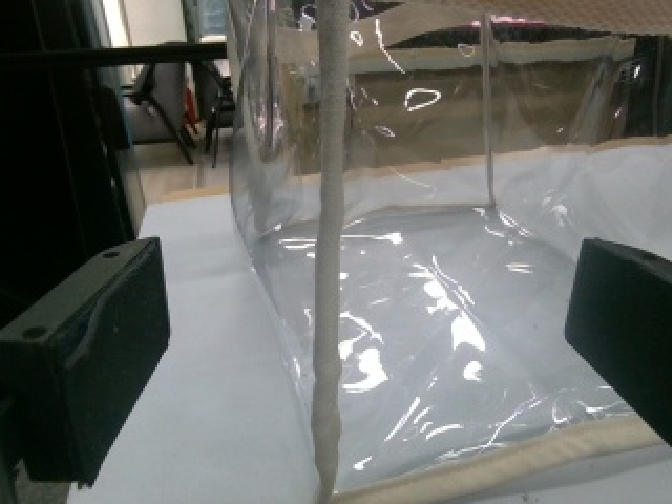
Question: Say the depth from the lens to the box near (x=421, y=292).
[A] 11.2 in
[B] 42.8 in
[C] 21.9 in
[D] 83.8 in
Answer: A

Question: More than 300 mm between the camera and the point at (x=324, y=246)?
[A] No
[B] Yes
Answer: A

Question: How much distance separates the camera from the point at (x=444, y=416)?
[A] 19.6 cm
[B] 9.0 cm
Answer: A

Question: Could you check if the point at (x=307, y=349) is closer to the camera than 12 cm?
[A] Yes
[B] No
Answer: B

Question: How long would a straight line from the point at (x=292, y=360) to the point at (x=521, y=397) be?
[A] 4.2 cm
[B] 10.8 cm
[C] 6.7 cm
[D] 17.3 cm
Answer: B

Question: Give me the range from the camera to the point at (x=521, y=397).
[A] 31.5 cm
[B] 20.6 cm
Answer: B

